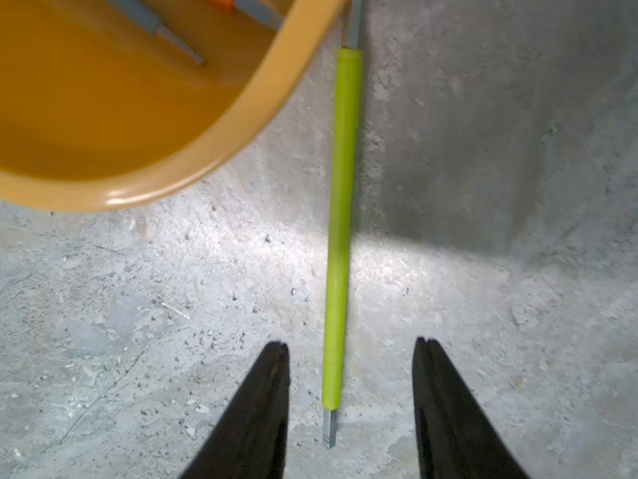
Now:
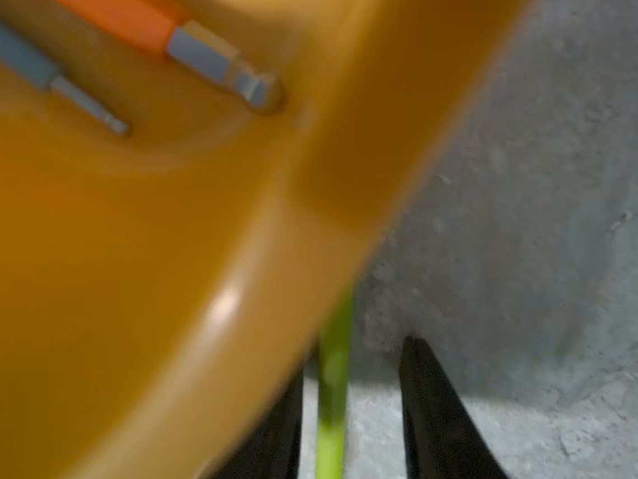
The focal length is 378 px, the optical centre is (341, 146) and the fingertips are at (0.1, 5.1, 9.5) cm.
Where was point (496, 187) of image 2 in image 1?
[456, 108]
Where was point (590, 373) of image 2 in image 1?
[532, 257]
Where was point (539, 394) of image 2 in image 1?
[493, 273]
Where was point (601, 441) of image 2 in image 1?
[543, 314]
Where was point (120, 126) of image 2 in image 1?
[199, 59]
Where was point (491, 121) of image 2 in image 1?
[451, 59]
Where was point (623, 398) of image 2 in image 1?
[558, 278]
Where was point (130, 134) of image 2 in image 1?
[205, 65]
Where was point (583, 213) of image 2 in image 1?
[520, 128]
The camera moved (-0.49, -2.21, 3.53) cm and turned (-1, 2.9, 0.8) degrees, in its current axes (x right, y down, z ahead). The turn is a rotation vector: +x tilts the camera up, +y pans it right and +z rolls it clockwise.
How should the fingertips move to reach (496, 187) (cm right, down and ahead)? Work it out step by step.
In image 1: (456, 108)
Lens distortion: small
With the camera's turn undone = (456, 108) rotated by (1, -2.9, -0.8) degrees = (435, 100)
Parallax in y = 100 - 187 = -87 px
Pixels from centre = 100 - 146 = -46 px
Depth = (focal length × move down - pixels from centre × move ahead) / parallax = (378 × (-2.21) - (-46) × 3.53) / (-87) = (-835.38 - (-162.38)) / (-87) = -673 / (-87) = 7.7 cm
Right of the camera = (x - centre x) × depth / focal length = (496 - 341) × 7.7 / 378 = 3.2 cm
Down from the camera = (y - centre y) × depth / focal length = (187 - 146) × 7.7 / 378 = 0.8 cm
Offset = (right, down, depth) - fingertips = (3.2, 0.8, 7.7) - (0.1, 5.1, 9.5) = (3.1, -4.3, -1.8) cm
Would the fingertips close on that exact spot? no
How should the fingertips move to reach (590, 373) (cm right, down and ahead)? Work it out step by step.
In image 1: (532, 257)
Lens distortion: small
With the camera's turn undone = (532, 257) rotated by (1, -2.9, -0.8) degrees = (509, 245)
Parallax in y = 245 - 373 = -128 px
Pixels from centre = 245 - 146 = 99 px
Depth = (focal length × move down - pixels from centre × move ahead) / parallax = (378 × (-2.21) - 99 × 3.53) / (-128) = (-835.38 - 349.47) / (-128) = -1184.85 / (-128) = 9.3 cm
Right of the camera ≈ 6.2 cm
Down from the camera ≈ 5.2 cm
Offset = (right, down, depth) - fingertips = (6.2, 5.2, 9.3) - (0.1, 5.1, 9.5) = (6.1, 0.1, -0.2) cm
Would the fingertips close on that exact spot? no
